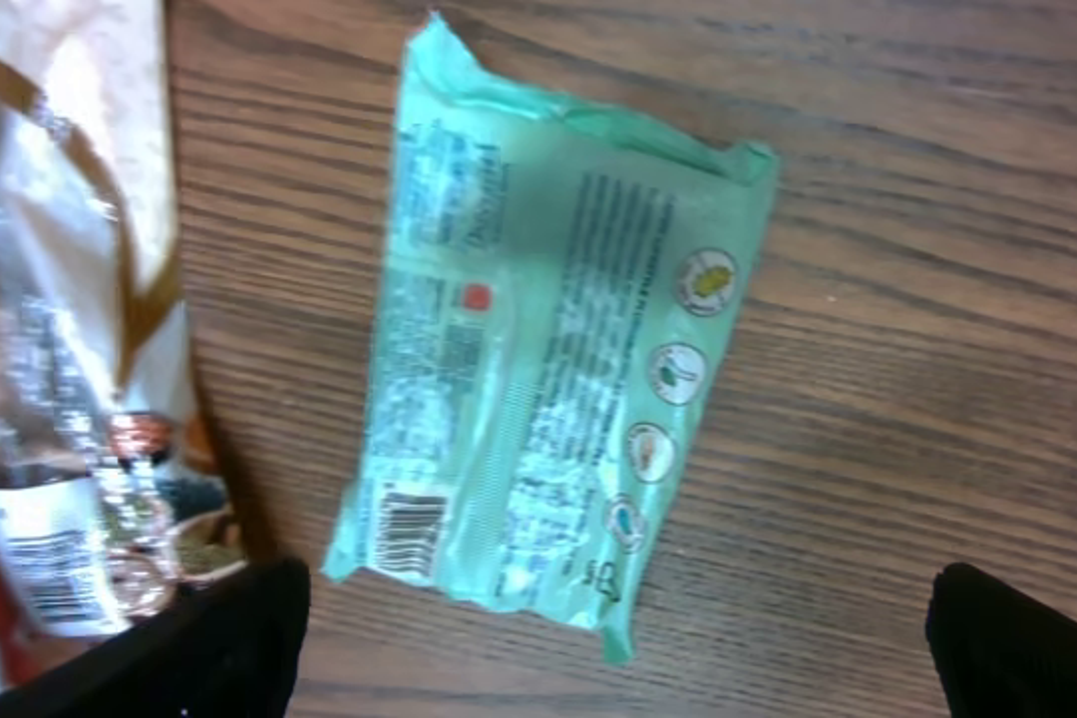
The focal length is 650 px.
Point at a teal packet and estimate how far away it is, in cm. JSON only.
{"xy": [539, 359], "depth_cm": 14.3}
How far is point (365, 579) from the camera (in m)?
0.174
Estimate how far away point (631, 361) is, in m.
0.144
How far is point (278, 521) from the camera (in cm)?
17.1
